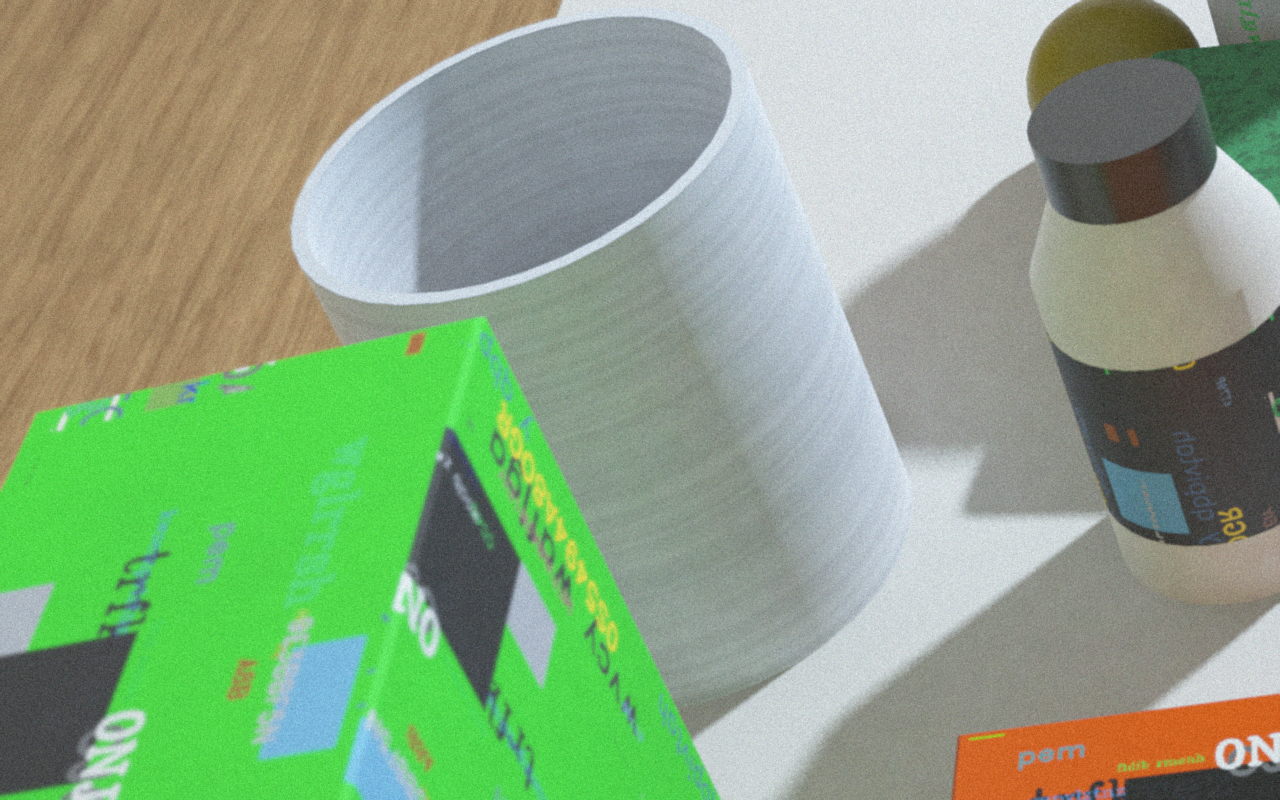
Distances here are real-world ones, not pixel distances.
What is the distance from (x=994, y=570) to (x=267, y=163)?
191.7cm

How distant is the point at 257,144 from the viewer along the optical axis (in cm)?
243.6

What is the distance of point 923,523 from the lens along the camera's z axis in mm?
558

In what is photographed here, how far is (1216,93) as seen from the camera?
572mm

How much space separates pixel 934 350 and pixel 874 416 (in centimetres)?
5.8

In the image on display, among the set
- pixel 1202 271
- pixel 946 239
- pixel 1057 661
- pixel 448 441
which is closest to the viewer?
pixel 448 441

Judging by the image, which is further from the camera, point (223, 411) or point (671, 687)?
point (671, 687)

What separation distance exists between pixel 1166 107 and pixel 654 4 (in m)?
0.318

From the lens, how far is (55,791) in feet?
0.970

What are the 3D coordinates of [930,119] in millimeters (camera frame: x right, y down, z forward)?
(70, -68, 673)

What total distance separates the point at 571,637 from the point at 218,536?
4.9cm

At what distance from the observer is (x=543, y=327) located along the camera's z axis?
1.596 ft

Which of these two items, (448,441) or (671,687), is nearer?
(448,441)

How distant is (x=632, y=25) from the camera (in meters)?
0.543

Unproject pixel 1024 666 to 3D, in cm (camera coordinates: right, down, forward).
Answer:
(7.1, 5.0, 51.7)

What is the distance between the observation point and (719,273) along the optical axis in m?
0.497

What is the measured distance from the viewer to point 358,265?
0.545 m
